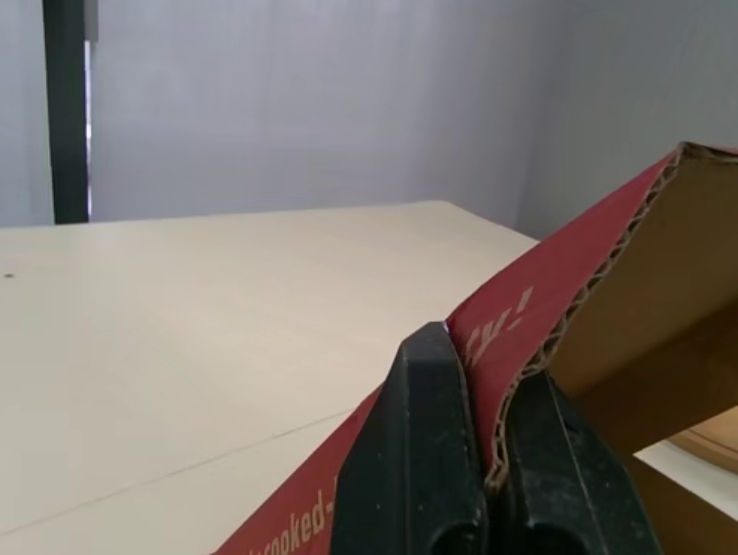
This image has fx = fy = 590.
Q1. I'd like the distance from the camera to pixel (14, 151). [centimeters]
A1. About 75.1 cm from the camera.

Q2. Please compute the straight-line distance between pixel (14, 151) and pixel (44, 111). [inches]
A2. About 2.4 in apart.

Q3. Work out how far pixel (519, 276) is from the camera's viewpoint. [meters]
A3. 0.083 m or so.

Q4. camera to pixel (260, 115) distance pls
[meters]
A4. Its depth is about 0.901 m.

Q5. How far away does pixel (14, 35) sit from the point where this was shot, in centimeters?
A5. The depth is 70.3 cm.

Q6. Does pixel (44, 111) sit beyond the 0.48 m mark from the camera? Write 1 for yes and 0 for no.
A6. 1

